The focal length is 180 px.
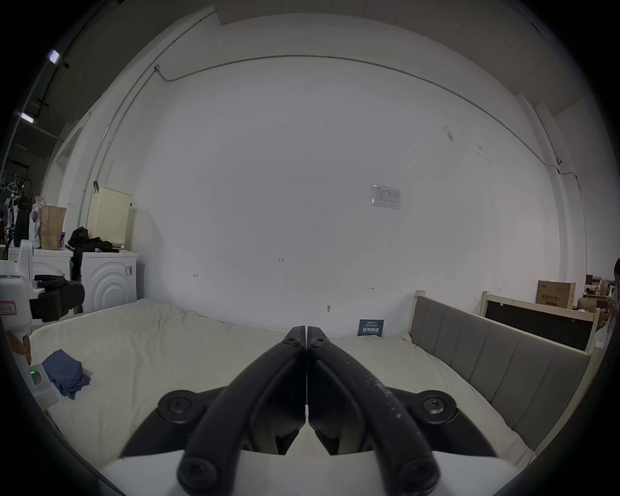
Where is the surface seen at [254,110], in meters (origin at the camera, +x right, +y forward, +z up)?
(-0.475, 1.222, 1.174)

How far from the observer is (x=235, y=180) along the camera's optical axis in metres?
1.202

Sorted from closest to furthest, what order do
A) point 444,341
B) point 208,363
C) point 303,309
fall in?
point 208,363 < point 444,341 < point 303,309

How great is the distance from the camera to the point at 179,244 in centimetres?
118.6

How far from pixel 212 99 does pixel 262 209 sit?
4.460ft

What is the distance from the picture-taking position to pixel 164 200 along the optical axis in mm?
1207

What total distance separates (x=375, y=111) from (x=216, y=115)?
4.591 ft

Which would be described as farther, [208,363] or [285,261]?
[285,261]

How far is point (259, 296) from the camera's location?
1159 mm

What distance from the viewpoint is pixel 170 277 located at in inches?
46.17

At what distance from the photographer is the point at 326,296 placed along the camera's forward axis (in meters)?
1.158

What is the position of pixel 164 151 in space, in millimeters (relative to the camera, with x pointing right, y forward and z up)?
(-1404, 1228, 930)

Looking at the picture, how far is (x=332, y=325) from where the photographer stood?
1146 millimetres

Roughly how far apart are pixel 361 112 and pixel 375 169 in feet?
1.825

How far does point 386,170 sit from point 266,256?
105.1 centimetres

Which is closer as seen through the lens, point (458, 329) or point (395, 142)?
point (458, 329)

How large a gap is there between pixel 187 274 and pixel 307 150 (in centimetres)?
128.1

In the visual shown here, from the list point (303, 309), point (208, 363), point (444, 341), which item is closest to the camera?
point (208, 363)

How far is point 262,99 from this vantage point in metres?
1.223

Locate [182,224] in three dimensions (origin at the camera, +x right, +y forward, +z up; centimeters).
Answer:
(-98.6, 119.3, 18.9)

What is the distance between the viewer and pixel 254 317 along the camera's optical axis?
1.150 m

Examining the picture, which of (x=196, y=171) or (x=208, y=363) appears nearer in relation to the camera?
(x=208, y=363)

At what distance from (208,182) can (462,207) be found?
2.076 meters
